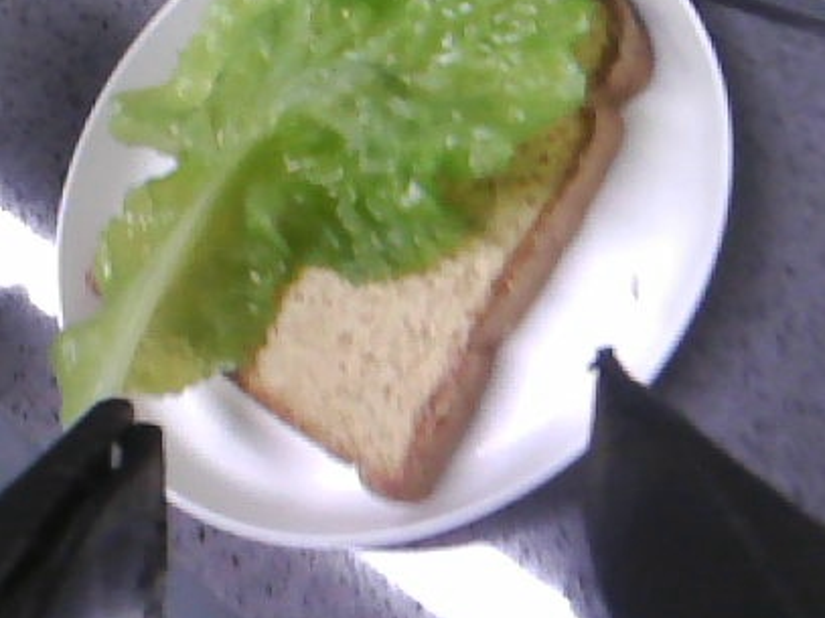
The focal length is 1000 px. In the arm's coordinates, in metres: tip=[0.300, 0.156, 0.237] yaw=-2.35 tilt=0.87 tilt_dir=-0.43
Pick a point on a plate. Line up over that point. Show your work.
Plate: at (627, 284)
Going straight down, the gripper lands at: (587, 557)
Offset right in the picture ≈ 0.018 m
Offset up in the picture ≈ 0.057 m
Picture right, in the arm's axes = (cos(yaw), sin(yaw)) = (cos(-2.35), sin(-2.35)) = (-0.703, -0.711)
Picture up, in the arm's axes = (-sin(yaw), cos(yaw)) = (0.711, -0.703)
Move = offset right * picture right + offset up * picture up = 0.018 * (-0.703, -0.711) + 0.057 * (0.711, -0.703) = (0.028, -0.053) m
New position = tip + move = (0.300, 0.156) + (0.028, -0.053) = (0.328, 0.103) m
Length of the move = sqrt(0.028^2 + (-0.053)^2) = 0.060 m
Lined up before moving (within 0.02 m)? 0.060 >= 0.02, so no
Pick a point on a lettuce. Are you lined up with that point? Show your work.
Lettuce: at (347, 92)
Going straight down, the gripper lands at: (587, 557)
Offset right in the picture ≈ -0.033 m
Offset up in the picture ≈ 0.099 m
Picture right, in the arm's axes = (cos(yaw), sin(yaw)) = (cos(-2.35), sin(-2.35)) = (-0.703, -0.711)
Picture up, in the arm's axes = (-sin(yaw), cos(yaw)) = (0.711, -0.703)
Move = offset right * picture right + offset up * picture up = -0.033 * (-0.703, -0.711) + 0.099 * (0.711, -0.703) = (0.094, -0.046) m
New position = tip + move = (0.300, 0.156) + (0.094, -0.046) = (0.394, 0.110) m
Length of the move = sqrt(0.094^2 + (-0.046)^2) = 0.105 m
Lined up (within 0.02 m)? 0.105 >= 0.02, so no
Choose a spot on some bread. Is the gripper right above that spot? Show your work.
Bread: at (376, 367)
Going straight down, the gripper lands at: (587, 557)
Offset right in the picture ≈ -0.039 m
Offset up in the picture ≈ 0.041 m
Picture right, in the arm's axes = (cos(yaw), sin(yaw)) = (cos(-2.35), sin(-2.35)) = (-0.703, -0.711)
Picture up, in the arm's axes = (-sin(yaw), cos(yaw)) = (0.711, -0.703)
Move = offset right * picture right + offset up * picture up = -0.039 * (-0.703, -0.711) + 0.041 * (0.711, -0.703) = (0.057, -0.001) m
New position = tip + move = (0.300, 0.156) + (0.057, -0.001) = (0.357, 0.155) m
Length of the move = sqrt(0.057^2 + (-0.001)^2) = 0.057 m
Lined up (within 0.02 m)? 0.057 >= 0.02, so no
